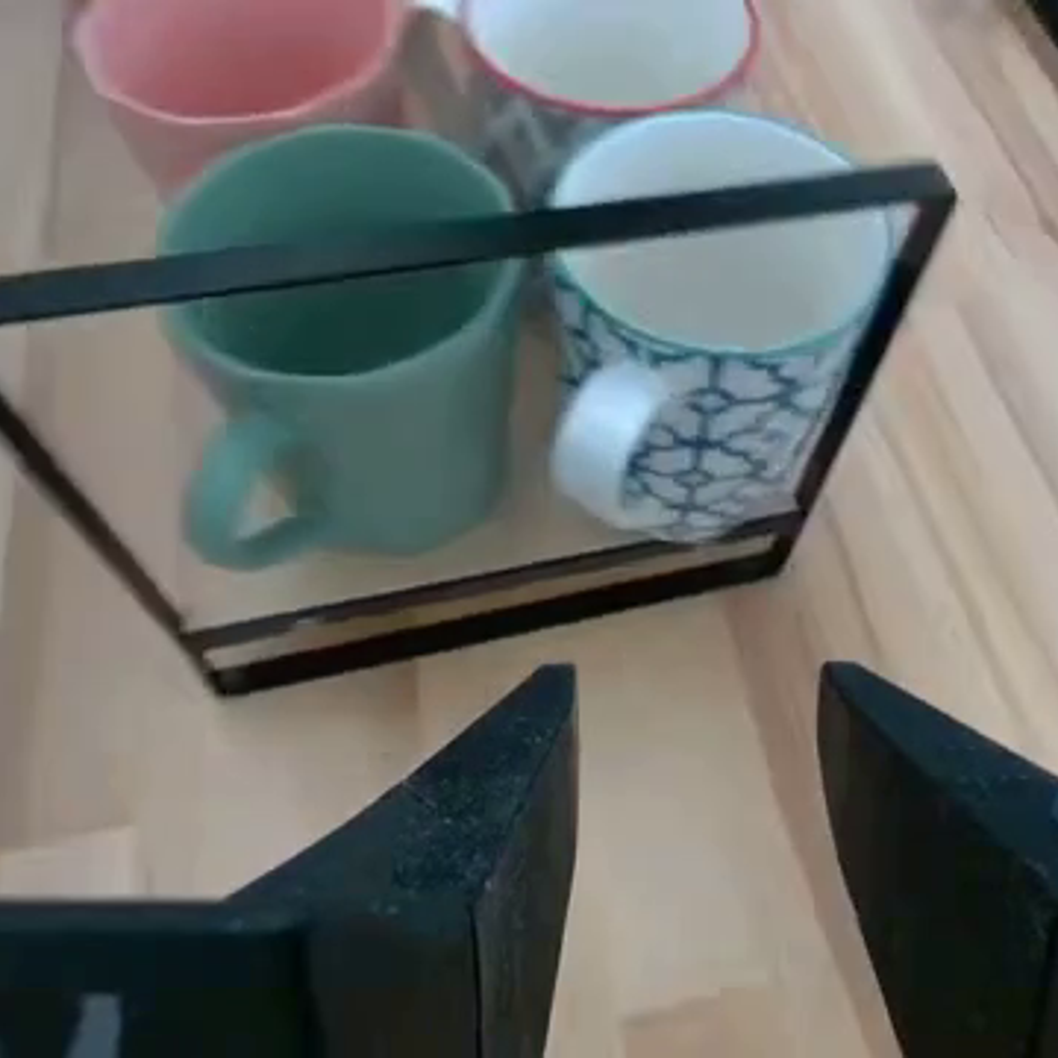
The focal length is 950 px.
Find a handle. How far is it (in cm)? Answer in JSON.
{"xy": [621, 395], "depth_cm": 21.6}
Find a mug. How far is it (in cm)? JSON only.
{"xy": [354, 368], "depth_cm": 22.9}
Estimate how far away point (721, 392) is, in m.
0.22
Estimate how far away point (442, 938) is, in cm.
5.3
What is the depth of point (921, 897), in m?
0.08
